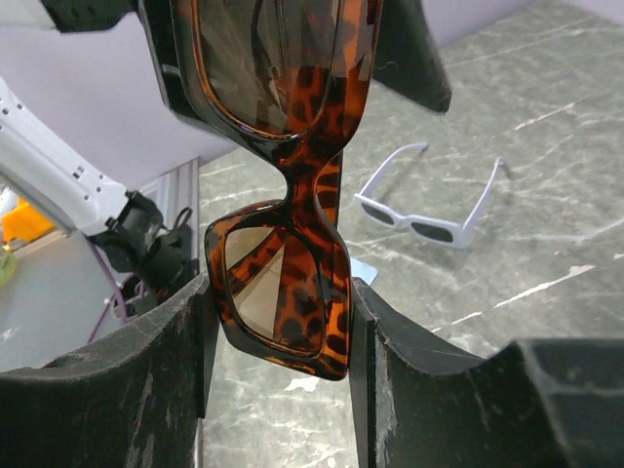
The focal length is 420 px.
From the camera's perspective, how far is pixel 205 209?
2.380 feet

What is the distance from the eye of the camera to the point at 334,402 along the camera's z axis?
0.419 meters

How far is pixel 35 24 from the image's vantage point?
292 millimetres

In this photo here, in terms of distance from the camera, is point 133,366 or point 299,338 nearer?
point 133,366

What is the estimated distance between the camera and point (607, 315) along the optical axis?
0.377 metres

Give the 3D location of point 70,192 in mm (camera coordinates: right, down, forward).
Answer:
(-275, -47, 473)

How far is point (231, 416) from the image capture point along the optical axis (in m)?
0.451

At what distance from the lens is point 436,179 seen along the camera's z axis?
561 millimetres

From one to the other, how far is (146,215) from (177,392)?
1.641 feet

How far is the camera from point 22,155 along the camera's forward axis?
435mm

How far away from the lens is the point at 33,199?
475mm

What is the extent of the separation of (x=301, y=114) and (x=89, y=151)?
792 millimetres

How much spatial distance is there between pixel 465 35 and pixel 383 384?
2.733ft

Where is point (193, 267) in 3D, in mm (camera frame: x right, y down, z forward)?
(-178, 50, 631)

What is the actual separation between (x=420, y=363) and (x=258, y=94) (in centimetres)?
8.7

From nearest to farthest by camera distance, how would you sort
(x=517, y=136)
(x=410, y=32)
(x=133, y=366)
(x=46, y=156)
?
(x=133, y=366)
(x=410, y=32)
(x=46, y=156)
(x=517, y=136)

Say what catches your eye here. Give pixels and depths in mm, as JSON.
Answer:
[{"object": "sunglasses", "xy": [284, 292], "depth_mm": 130}]

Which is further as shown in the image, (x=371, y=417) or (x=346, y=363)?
(x=346, y=363)
